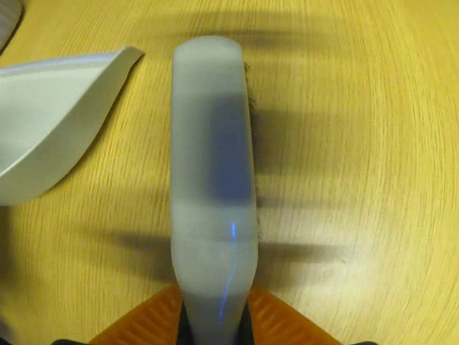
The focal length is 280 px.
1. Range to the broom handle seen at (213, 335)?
About 3.8 in.
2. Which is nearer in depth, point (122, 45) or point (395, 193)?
Point (395, 193).
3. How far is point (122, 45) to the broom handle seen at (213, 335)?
About 8.8 in.
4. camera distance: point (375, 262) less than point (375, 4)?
Yes.
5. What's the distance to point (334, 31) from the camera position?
About 6.3 in.
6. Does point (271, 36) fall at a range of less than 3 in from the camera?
No.
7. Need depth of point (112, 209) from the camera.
About 6.2 in.
